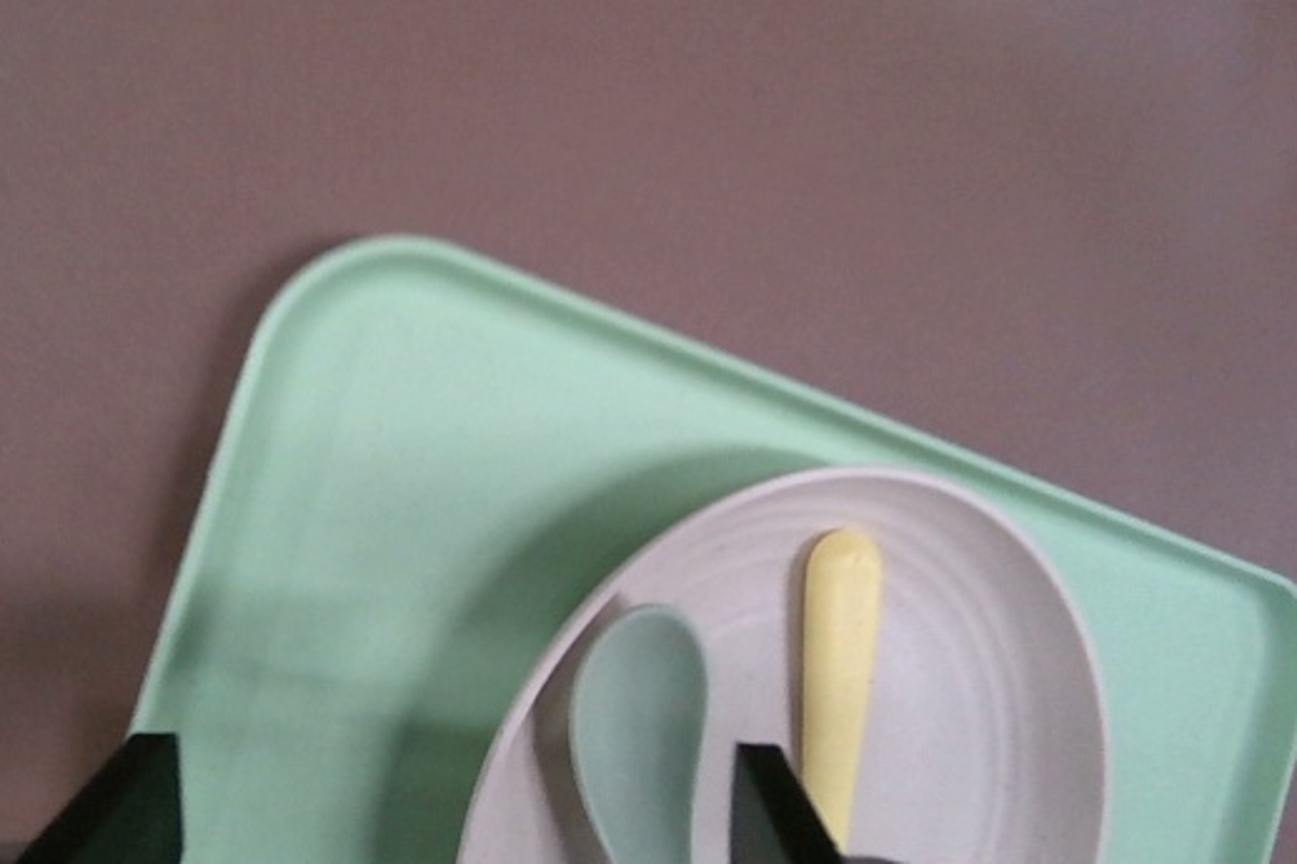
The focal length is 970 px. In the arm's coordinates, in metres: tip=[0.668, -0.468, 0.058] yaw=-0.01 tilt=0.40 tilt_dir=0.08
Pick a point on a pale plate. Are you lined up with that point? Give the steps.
Pale plate: pixel (980, 792)
Going straight down, the gripper lands at: (375, 701)
Error right in the picture: about 0.175 m
Error up in the picture: about -0.049 m
Picture right, in the arm's axes = (cos(yaw), sin(yaw)) = (cos(-0.01), sin(-0.01)) = (1.000, -0.010)
Picture up, in the arm's axes = (-sin(yaw), cos(yaw)) = (0.010, 1.000)
Move = error right * picture right + error up * picture up = 0.175 * (1.000, -0.010) + (-0.049) * (0.010, 1.000) = (0.175, -0.051) m
New position = tip + move = (0.668, -0.468) + (0.175, -0.051) = (0.843, -0.519) m
Length of the move = sqrt(0.175^2 + (-0.051)^2) = 0.182 m
Lined up (within 0.02 m)? 0.182 >= 0.02, so no
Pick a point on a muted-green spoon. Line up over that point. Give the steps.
Muted-green spoon: pixel (642, 679)
Going straight down, the gripper lands at: (375, 701)
Error right in the picture: about 0.061 m
Error up in the picture: about 0.001 m
Picture right, in the arm's axes = (cos(yaw), sin(yaw)) = (cos(-0.01), sin(-0.01)) = (1.000, -0.010)
Picture up, in the arm's axes = (-sin(yaw), cos(yaw)) = (0.010, 1.000)
Move = error right * picture right + error up * picture up = 0.061 * (1.000, -0.010) + 0.001 * (0.010, 1.000) = (0.061, 0.000) m
New position = tip + move = (0.668, -0.468) + (0.061, 0.000) = (0.729, -0.468) m
Length of the move = sqrt(0.061^2 + 0.000^2) = 0.061 m
Lined up before the move (within 0.02 m)? 0.061 >= 0.02, so no
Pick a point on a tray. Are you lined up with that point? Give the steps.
Tray: pixel (429, 472)
Going straight down, the gripper lands at: (375, 701)
Error right in the picture: about 0.013 m
Error up in the picture: about 0.051 m
Picture right, in the arm's axes = (cos(yaw), sin(yaw)) = (cos(-0.01), sin(-0.01)) = (1.000, -0.010)
Picture up, in the arm's axes = (-sin(yaw), cos(yaw)) = (0.010, 1.000)
Move = error right * picture right + error up * picture up = 0.013 * (1.000, -0.010) + 0.051 * (0.010, 1.000) = (0.014, 0.051) m
New position = tip + move = (0.668, -0.468) + (0.014, 0.051) = (0.682, -0.417) m
Length of the move = sqrt(0.014^2 + 0.051^2) = 0.053 m
Lined up (within 0.02 m)? 0.053 >= 0.02, so no
